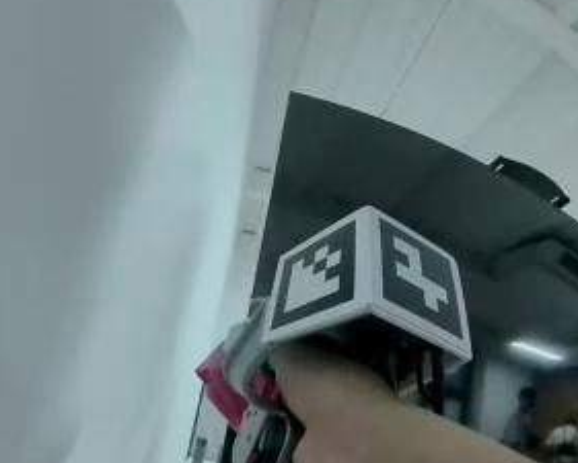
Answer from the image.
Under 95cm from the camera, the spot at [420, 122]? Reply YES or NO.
NO

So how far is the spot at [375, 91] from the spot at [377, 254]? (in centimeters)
Straight line: 184.9cm.

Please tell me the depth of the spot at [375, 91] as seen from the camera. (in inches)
Somewhere near 69.4in.

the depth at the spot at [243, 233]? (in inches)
About 129.4in.

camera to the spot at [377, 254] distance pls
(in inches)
5.7in, roughly.

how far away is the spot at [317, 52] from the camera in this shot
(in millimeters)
About 1627mm from the camera.

